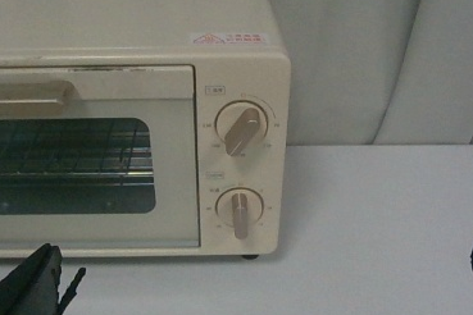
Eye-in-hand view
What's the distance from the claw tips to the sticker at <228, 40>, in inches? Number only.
10.3

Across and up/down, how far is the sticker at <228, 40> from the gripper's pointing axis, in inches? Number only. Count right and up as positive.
[0.3, -2.0]

